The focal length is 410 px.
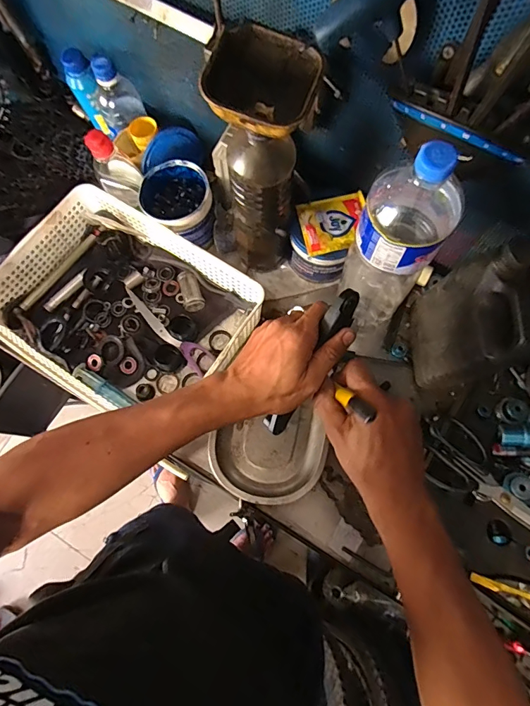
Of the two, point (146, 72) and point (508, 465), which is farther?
point (146, 72)

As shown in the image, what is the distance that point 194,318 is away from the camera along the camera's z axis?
0.62m

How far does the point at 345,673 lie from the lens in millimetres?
833

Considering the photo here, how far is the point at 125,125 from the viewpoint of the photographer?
0.62 m

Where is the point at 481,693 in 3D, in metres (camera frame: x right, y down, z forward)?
(0.154, 0.242, 0.292)

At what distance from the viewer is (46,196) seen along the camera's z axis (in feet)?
2.22

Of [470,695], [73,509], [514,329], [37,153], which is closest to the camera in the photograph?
[470,695]

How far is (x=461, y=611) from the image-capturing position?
318 mm

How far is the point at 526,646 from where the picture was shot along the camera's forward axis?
1.590 ft

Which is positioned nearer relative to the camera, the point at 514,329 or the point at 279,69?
the point at 279,69

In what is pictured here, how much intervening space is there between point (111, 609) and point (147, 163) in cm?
56.1

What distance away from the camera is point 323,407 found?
38.9cm

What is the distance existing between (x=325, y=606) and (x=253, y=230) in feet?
3.63

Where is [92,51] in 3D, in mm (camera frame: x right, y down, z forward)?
(-245, -429, 585)

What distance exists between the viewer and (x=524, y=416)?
51.3cm

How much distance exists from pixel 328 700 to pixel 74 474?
0.78 meters

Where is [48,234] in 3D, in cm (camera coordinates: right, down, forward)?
(-31.2, -17.1, 59.3)

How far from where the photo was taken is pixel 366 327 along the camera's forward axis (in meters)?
0.61

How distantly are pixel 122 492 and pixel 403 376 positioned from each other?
1110 mm

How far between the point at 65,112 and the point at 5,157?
0.13 meters

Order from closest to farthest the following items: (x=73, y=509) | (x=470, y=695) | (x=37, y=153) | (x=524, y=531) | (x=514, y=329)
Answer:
(x=470, y=695) < (x=73, y=509) < (x=514, y=329) < (x=524, y=531) < (x=37, y=153)

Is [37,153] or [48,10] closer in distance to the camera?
[48,10]

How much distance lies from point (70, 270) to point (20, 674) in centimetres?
52.9
